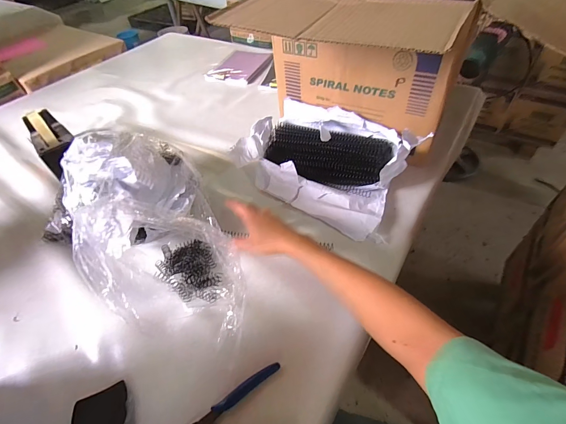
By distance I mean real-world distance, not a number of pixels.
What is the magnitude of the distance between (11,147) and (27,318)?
0.529 m

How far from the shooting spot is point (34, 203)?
0.634 m

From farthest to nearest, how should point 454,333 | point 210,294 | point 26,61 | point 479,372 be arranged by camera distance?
1. point 26,61
2. point 210,294
3. point 454,333
4. point 479,372

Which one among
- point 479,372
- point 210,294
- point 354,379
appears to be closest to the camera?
point 479,372

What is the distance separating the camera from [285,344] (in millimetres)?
401

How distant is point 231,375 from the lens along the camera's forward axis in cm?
38.1

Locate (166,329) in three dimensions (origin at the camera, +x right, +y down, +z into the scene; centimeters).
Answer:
(-16.5, 16.6, 43.0)

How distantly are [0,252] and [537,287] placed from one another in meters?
1.242

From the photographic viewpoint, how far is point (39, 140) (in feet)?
2.061

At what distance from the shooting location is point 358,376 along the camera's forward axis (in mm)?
1045

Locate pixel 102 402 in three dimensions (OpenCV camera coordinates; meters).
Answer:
(-0.218, 0.231, 0.369)

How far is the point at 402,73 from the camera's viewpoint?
1.633ft

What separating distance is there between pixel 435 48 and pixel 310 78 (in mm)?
307

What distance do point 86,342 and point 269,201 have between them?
363 millimetres

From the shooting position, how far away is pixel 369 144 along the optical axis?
1.864ft

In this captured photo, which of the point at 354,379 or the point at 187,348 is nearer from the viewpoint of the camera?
the point at 187,348

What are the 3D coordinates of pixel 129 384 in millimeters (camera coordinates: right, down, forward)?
(-194, 219, 385)

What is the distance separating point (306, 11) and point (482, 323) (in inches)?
49.01

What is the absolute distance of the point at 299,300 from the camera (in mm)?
439

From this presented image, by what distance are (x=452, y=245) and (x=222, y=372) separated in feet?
4.680

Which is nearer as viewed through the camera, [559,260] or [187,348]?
[187,348]

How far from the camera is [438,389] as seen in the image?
0.260 metres
